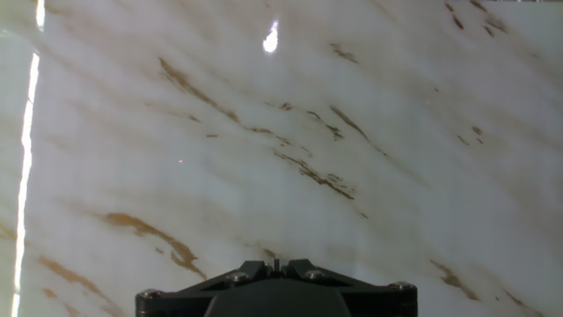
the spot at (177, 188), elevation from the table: 0.0 inches
